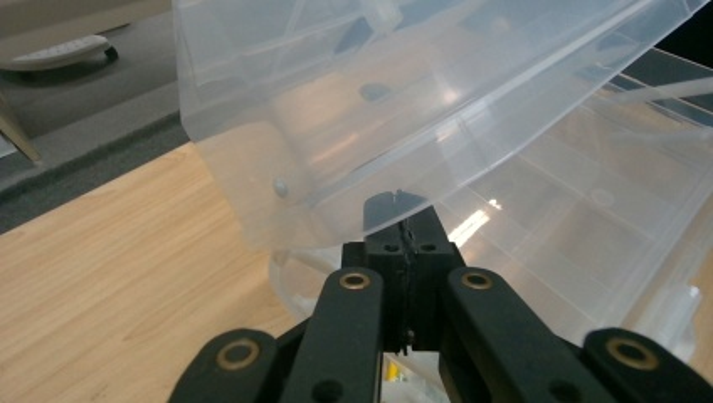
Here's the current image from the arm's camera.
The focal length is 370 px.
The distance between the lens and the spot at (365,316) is 6 cm.
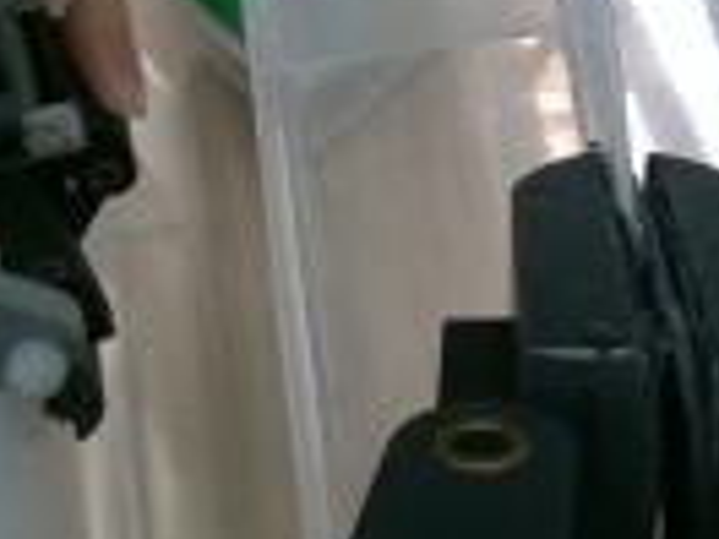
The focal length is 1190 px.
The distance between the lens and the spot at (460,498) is 7 cm.
